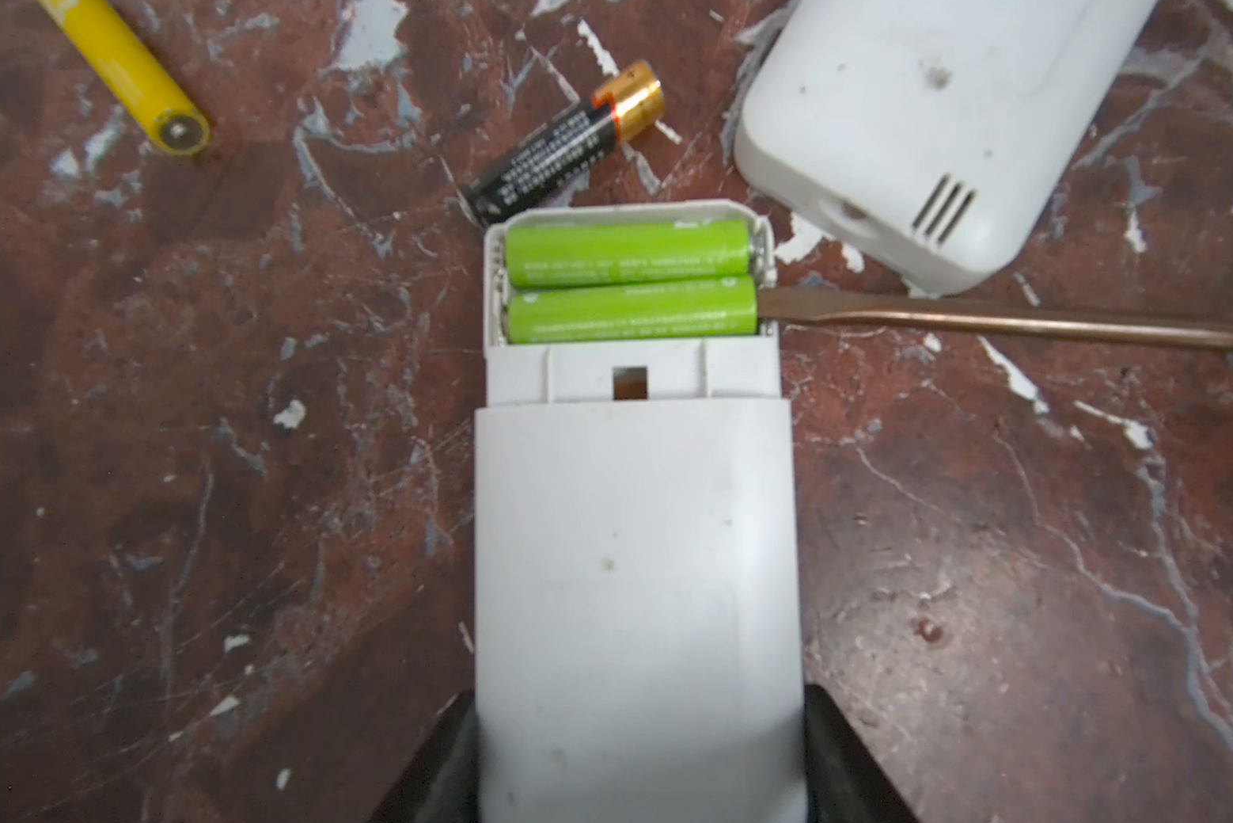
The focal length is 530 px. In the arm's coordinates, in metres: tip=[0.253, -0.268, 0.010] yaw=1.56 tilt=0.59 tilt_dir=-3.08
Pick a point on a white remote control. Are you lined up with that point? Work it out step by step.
White remote control: at (635, 571)
Spot straight below the gripper: (644, 726)
Gap right in the image ≈ 0.000 m
Gap up in the image ≈ 0.027 m
Image right, in the arm's axes = (cos(yaw), sin(yaw)) = (cos(1.56), sin(1.56)) = (0.011, 1.000)
Image up, in the arm's axes = (-sin(yaw), cos(yaw)) = (-1.000, 0.011)
Move = gap right · image right + gap up · image up = 0.000 · (0.011, 1.000) + 0.027 · (-1.000, 0.011) = (-0.027, 0.000) m
Target = tip + move = (0.253, -0.268) + (-0.027, 0.000) = (0.226, -0.268) m
Distance to move = √((-0.027)² + 0.000²) = 0.027 m
Lined up (within 0.02 m)? 0.027 ≥ 0.02, so no
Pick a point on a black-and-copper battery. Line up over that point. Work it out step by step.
Black-and-copper battery: at (567, 145)
Spot straight below the gripper: (644, 726)
Gap right in the image ≈ -0.014 m
Gap up in the image ≈ 0.097 m
Image right, in the arm's axes = (cos(yaw), sin(yaw)) = (cos(1.56), sin(1.56)) = (0.011, 1.000)
Image up, in the arm's axes = (-sin(yaw), cos(yaw)) = (-1.000, 0.011)
Move = gap right · image right + gap up · image up = -0.014 · (0.011, 1.000) + 0.097 · (-1.000, 0.011) = (-0.097, -0.013) m
Target = tip + move = (0.253, -0.268) + (-0.097, -0.013) = (0.156, -0.281) m
Distance to move = √((-0.097)² + (-0.013)²) = 0.098 m
Lined up already (within 0.02 m)? 0.098 ≥ 0.02, so no
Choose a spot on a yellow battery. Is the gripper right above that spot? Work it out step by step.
Yellow battery: at (119, 55)
Spot straight below the gripper: (644, 726)
Gap right in the image ≈ -0.105 m
Gap up in the image ≈ 0.119 m
Image right, in the arm's axes = (cos(yaw), sin(yaw)) = (cos(1.56), sin(1.56)) = (0.011, 1.000)
Image up, in the arm's axes = (-sin(yaw), cos(yaw)) = (-1.000, 0.011)
Move = gap right · image right + gap up · image up = -0.105 · (0.011, 1.000) + 0.119 · (-1.000, 0.011) = (-0.120, -0.104) m
Target = tip + move = (0.253, -0.268) + (-0.120, -0.104) = (0.133, -0.372) m
Distance to move = √((-0.120)² + (-0.104)²) = 0.159 m
Lined up (within 0.02 m)? 0.159 ≥ 0.02, so no
